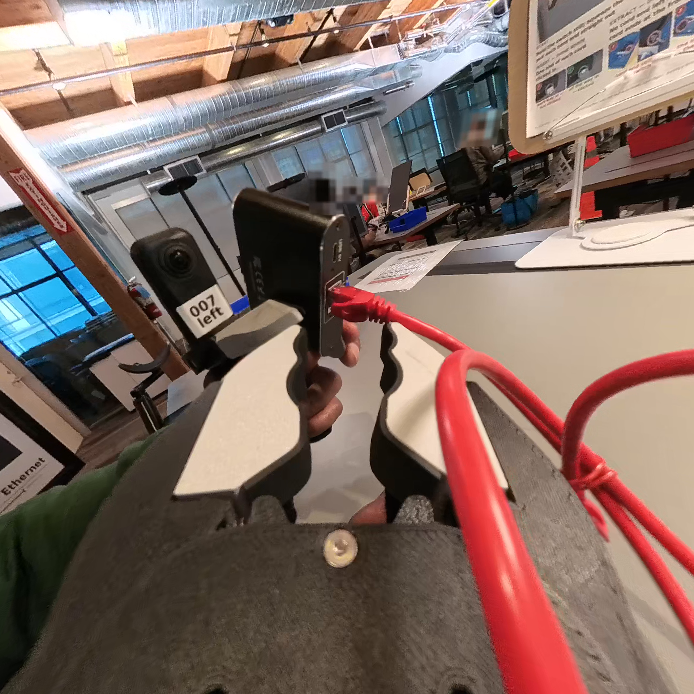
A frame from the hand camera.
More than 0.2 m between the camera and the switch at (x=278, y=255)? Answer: nope
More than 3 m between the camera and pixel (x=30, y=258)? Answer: yep
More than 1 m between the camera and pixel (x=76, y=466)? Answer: nope
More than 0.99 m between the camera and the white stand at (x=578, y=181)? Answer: nope
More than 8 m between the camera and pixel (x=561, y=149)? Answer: nope
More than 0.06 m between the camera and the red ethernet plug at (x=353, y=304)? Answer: yep
